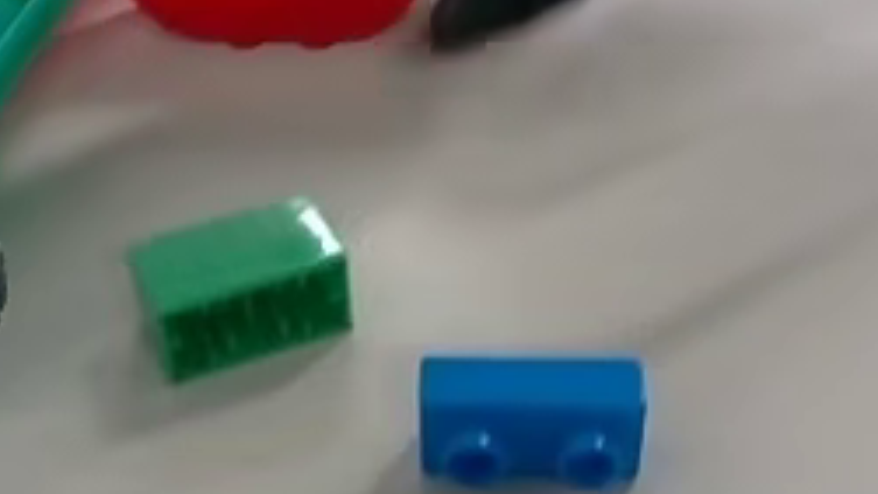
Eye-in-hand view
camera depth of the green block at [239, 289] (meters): 0.224
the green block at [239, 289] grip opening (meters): 0.023
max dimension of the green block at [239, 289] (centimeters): 3.3
